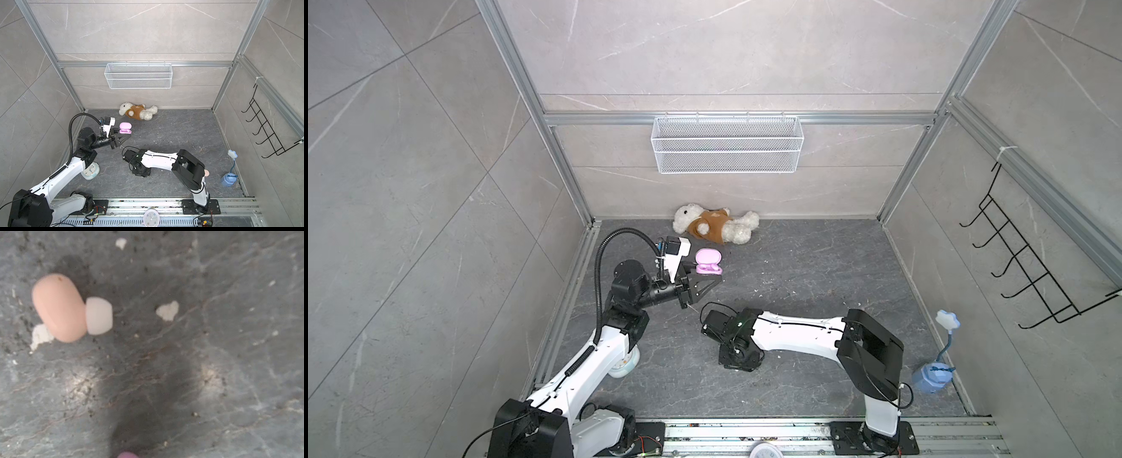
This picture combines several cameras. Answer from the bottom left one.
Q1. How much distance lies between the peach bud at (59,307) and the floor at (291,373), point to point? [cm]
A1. 9.2 centimetres

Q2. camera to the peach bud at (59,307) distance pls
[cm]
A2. 6.3 centimetres

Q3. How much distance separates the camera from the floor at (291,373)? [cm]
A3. 8.6 centimetres

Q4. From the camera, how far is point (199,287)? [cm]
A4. 7.6 centimetres

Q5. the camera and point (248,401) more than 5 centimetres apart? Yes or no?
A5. yes

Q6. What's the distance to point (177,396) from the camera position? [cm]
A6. 8.8 centimetres

